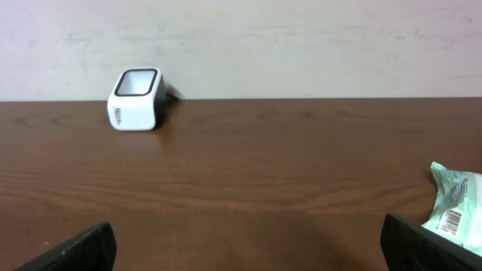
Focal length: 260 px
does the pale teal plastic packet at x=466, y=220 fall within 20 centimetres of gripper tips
no
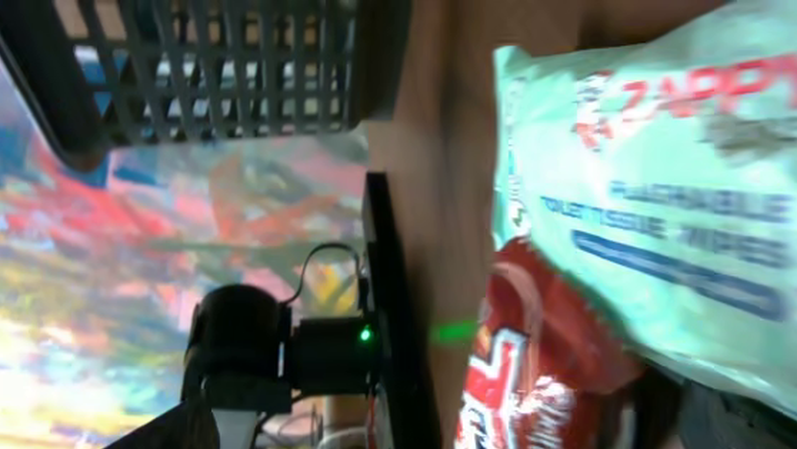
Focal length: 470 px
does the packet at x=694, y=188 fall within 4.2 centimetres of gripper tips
no
